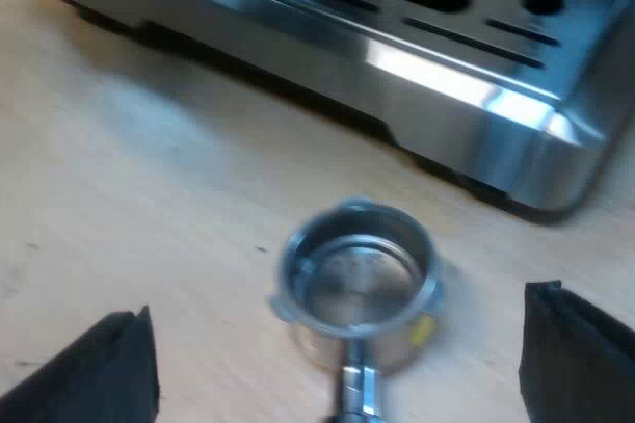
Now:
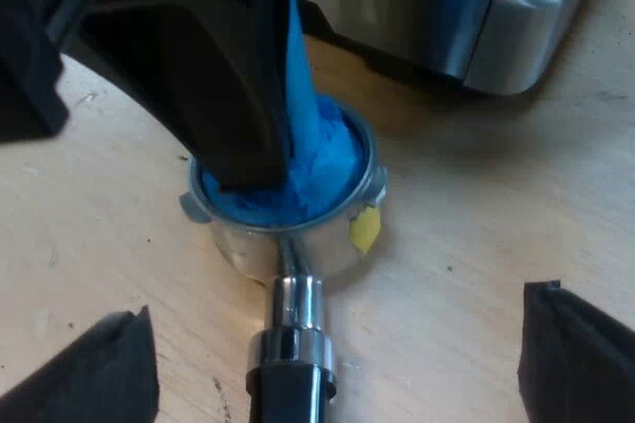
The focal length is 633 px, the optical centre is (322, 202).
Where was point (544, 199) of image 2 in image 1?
hidden
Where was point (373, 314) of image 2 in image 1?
[421, 400]
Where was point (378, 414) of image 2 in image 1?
out of view
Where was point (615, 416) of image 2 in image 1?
on the gripper
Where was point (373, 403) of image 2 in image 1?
out of view
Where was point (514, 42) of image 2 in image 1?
[556, 169]
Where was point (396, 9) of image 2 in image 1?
[453, 131]
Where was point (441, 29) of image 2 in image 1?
[492, 151]
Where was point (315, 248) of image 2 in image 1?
[376, 346]
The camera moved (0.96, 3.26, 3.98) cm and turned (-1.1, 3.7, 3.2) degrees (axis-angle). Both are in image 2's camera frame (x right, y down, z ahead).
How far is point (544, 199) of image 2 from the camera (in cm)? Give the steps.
Same point in image 1: hidden, so can't triangulate
Estimated depth ≈ 23.3 cm
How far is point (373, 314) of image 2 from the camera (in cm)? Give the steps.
Same point in image 1: (421, 400)
Lens distortion: small
Corrected for the turn = (421, 400) rotated by (1.1, -3.7, -3.2) degrees = (389, 381)
Disparity in y = 381 − 314 = 67 px
Pixels from centre = 381 − 202 = 179 px
Depth = (focal length × move down − pixels from centre × move ahead) ÷ disparity = (633 × 3.26 − 179 × 3.98) ÷ 67 = (2063.58 − 712.42) ÷ 67 = 1351.16 ÷ 67 = 20.2 cm
